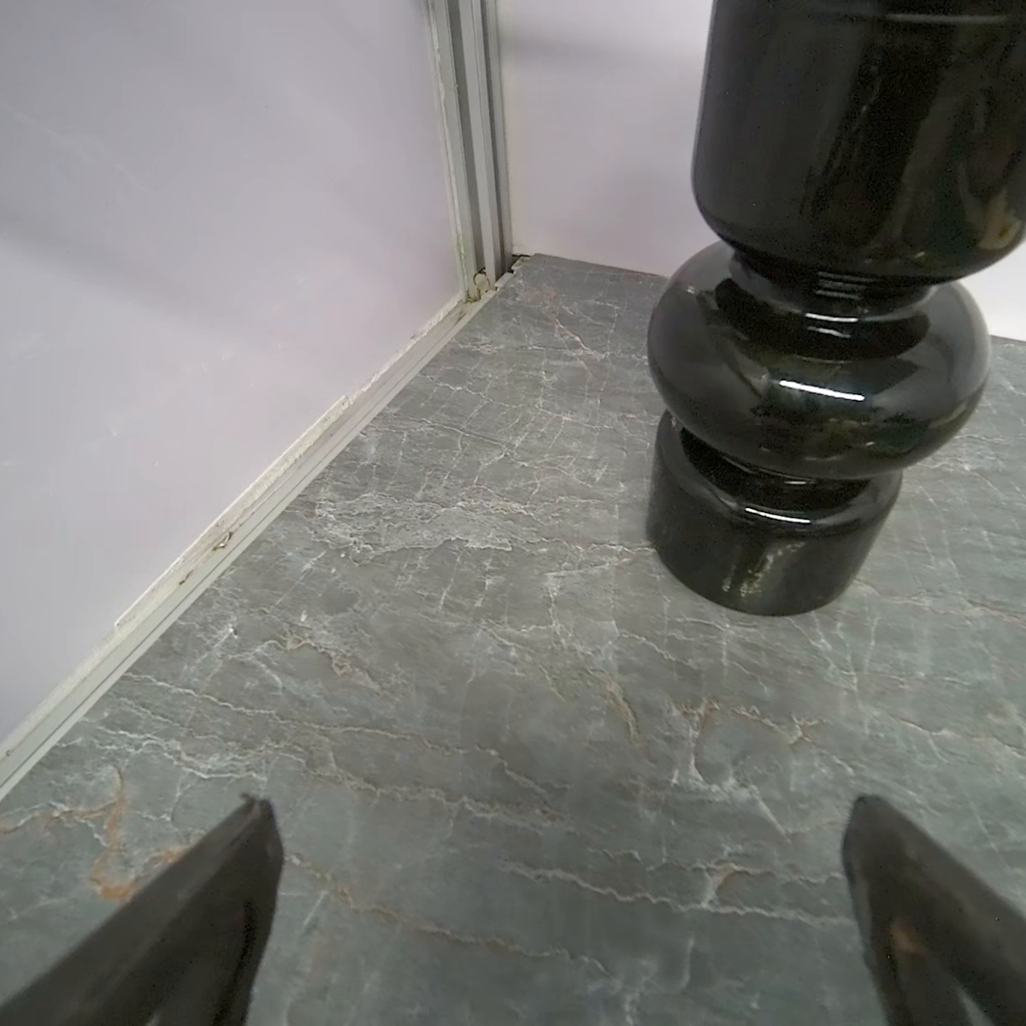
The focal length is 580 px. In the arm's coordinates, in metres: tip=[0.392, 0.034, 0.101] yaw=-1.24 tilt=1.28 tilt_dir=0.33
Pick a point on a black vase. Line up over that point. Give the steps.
Black vase: pixel (804, 398)
Spot straight below the gripper: (550, 956)
Offset right in the image ≈ 0.073 m
Offset up in the image ≈ 0.102 m
Image right, in the arm's axes = (cos(yaw), sin(yaw)) = (cos(-1.24), sin(-1.24)) = (0.325, -0.946)
Image up, in the arm's axes = (-sin(yaw), cos(yaw)) = (0.946, 0.325)
Move = offset right × image right + offset up × image up = 0.073 × (0.325, -0.946) + 0.102 × (0.946, 0.325) = (0.120, -0.036) m
New position = tip + move = (0.392, 0.034) + (0.120, -0.036) = (0.512, -0.002) m
Distance to move = √(0.120² + (-0.036)²) = 0.125 m
Lined up already (within 0.02 m)? 0.125 ≥ 0.02, so no
